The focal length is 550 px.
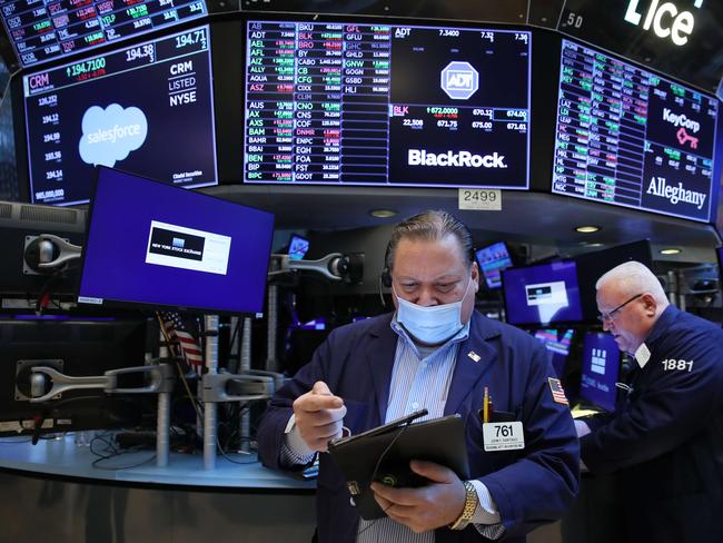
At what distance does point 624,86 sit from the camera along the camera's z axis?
10.3ft

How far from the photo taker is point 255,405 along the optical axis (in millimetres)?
2473

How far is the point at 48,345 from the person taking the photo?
6.42 feet

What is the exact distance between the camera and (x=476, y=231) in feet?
11.7

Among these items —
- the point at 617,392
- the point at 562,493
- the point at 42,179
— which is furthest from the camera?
the point at 42,179

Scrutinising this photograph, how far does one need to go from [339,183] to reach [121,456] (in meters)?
1.54

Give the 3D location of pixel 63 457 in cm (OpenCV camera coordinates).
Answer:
(-112, 70, 207)

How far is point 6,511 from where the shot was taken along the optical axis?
2.02 m

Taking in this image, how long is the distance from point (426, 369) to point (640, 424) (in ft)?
3.16

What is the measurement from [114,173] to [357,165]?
1.28 metres

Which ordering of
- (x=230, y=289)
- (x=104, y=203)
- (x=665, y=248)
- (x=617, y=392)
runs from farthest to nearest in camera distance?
(x=665, y=248) > (x=617, y=392) > (x=230, y=289) > (x=104, y=203)

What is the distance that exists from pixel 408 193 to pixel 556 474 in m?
1.71

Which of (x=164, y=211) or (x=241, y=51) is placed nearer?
(x=164, y=211)

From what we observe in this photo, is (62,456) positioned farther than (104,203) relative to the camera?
Yes

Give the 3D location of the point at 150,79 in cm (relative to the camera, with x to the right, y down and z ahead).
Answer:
(-109, -99, 283)

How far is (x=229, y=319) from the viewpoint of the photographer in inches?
108

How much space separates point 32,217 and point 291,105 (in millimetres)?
1270

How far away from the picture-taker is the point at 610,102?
3.08 metres

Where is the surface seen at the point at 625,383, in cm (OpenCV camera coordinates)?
(111, 47, 231)

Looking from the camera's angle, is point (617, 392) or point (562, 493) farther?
point (617, 392)

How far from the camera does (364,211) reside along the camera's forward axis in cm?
303

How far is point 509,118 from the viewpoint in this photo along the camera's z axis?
279cm

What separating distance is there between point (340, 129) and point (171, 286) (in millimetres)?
1277
